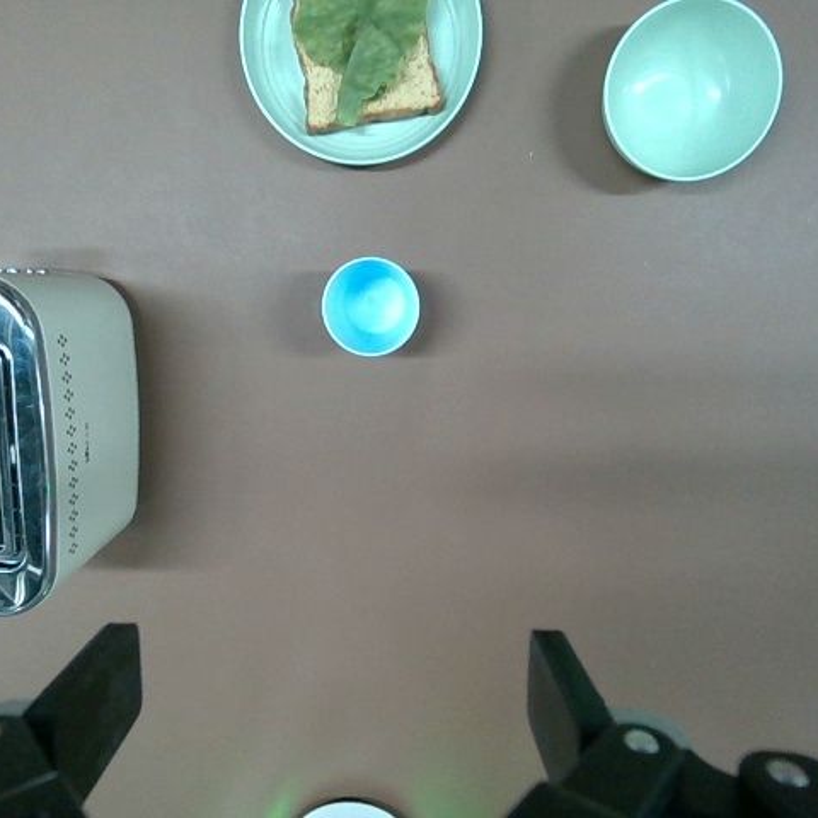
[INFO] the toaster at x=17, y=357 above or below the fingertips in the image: above
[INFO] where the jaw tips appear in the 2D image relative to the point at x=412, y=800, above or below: above
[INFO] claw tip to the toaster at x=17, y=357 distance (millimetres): 373
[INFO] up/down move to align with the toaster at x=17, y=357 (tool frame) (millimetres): up: 77
